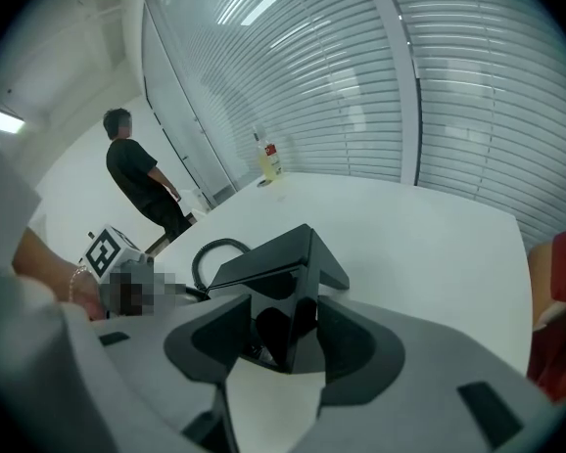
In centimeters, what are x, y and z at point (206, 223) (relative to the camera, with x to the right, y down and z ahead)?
(-25.7, -1.0, 46.6)

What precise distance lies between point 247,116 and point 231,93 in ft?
0.426

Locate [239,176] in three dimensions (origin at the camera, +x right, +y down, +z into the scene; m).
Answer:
(-0.299, -0.342, 0.967)

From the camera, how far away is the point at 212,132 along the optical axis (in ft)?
2.672

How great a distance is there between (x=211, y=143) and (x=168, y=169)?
2.108 meters

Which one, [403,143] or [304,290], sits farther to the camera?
[403,143]

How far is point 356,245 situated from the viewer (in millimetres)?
218

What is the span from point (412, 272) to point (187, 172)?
3.226m

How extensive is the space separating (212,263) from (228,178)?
3.237 feet

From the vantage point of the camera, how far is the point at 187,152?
1.520 meters

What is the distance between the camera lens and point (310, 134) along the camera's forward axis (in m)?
0.414

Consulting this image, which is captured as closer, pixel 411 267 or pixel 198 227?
pixel 411 267

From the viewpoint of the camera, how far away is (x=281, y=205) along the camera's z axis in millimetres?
381

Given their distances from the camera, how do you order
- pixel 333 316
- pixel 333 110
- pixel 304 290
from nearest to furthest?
pixel 333 316
pixel 304 290
pixel 333 110

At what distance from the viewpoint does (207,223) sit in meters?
0.463

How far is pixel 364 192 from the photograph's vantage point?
30.6cm

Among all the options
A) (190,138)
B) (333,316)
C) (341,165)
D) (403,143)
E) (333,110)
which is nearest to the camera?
(333,316)

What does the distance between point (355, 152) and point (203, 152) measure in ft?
4.124

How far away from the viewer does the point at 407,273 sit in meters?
0.154

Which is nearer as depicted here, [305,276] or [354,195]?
[305,276]

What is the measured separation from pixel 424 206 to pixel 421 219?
4.0 cm

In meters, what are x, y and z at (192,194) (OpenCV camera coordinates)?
(-0.358, -0.127, 0.530)

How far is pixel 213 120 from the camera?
70.4 cm
